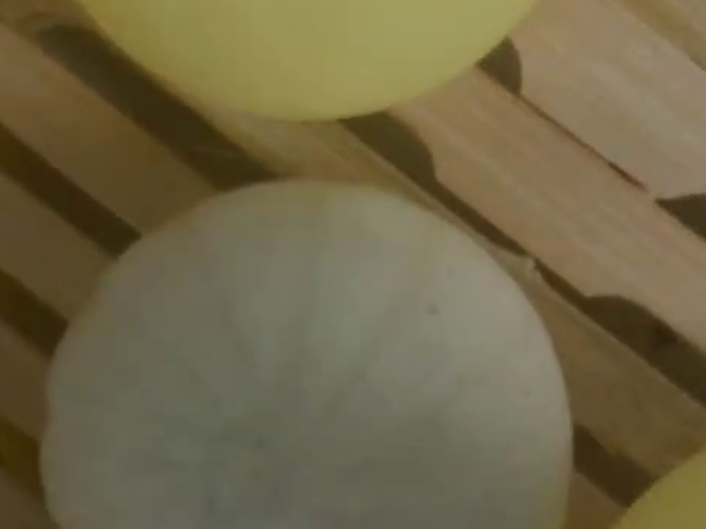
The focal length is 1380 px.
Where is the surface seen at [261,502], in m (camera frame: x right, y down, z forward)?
(-0.008, 0.022, 0.125)

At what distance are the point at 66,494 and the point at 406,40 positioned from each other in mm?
56

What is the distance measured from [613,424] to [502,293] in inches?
1.10

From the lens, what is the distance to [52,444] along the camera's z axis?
0.14 meters

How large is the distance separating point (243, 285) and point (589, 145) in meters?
0.05

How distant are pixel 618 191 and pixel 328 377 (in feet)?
0.16

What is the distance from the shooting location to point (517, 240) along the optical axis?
156 millimetres

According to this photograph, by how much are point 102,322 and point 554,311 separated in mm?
51

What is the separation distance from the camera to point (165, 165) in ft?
0.53

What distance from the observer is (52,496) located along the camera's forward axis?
138 mm

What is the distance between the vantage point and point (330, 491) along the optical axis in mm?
124

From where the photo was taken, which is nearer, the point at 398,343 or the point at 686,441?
the point at 398,343

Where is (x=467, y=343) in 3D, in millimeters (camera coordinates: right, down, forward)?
(10, 7, 126)

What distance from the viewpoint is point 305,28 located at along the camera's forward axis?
0.445 ft

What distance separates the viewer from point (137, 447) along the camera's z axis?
131mm

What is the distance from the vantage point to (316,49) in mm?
137

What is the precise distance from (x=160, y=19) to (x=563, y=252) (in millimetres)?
50

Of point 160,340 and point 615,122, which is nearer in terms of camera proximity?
point 160,340

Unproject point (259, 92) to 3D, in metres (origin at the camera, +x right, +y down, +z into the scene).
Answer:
(-0.009, -0.017, 0.141)

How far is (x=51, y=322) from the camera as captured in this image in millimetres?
166
